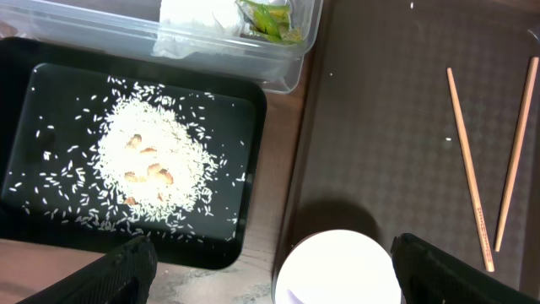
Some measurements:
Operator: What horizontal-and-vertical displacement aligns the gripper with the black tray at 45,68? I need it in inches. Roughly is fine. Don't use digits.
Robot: left: ten inches, up: one inch
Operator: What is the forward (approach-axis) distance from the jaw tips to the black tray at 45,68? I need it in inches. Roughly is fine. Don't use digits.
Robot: nine inches
